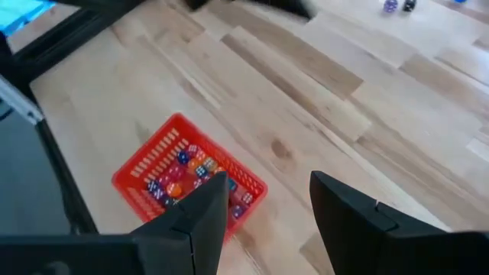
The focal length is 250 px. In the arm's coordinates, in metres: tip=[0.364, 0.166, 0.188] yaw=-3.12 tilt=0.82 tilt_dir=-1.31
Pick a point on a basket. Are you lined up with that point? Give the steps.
Basket: pixel (179, 134)
Where the gripper would land if lowered straight down: (301, 224)
Gap right in the image ≈ -0.148 m
Gap up in the image ≈ 0.111 m
Image right, in the arm's axes = (cos(yaw), sin(yaw)) = (cos(-3.12), sin(-3.12)) = (-1.000, -0.022)
Image up, in the arm's axes = (-sin(yaw), cos(yaw)) = (0.022, -1.000)
Move = gap right × image right + gap up × image up = -0.148 × (-1.000, -0.022) + 0.111 × (0.022, -1.000) = (0.150, -0.108) m
New position = tip + move = (0.364, 0.166) + (0.150, -0.108) = (0.514, 0.058) m
Distance to move = √(0.150² + (-0.108)²) = 0.185 m
Lined up (within 0.02 m)? 0.185 ≥ 0.02, so no
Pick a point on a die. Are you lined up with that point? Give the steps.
Die: pixel (184, 157)
Where the gripper would land if lowered straight down: (301, 224)
Gap right in the image ≈ -0.147 m
Gap up in the image ≈ 0.085 m
Image right, in the arm's axes = (cos(yaw), sin(yaw)) = (cos(-3.12), sin(-3.12)) = (-1.000, -0.022)
Image up, in the arm's axes = (-sin(yaw), cos(yaw)) = (0.022, -1.000)
Move = gap right × image right + gap up × image up = -0.147 × (-1.000, -0.022) + 0.085 × (0.022, -1.000) = (0.149, -0.082) m
New position = tip + move = (0.364, 0.166) + (0.149, -0.082) = (0.513, 0.084) m
Distance to move = √(0.149² + (-0.082)²) = 0.170 m
Lined up (within 0.02 m)? 0.170 ≥ 0.02, so no
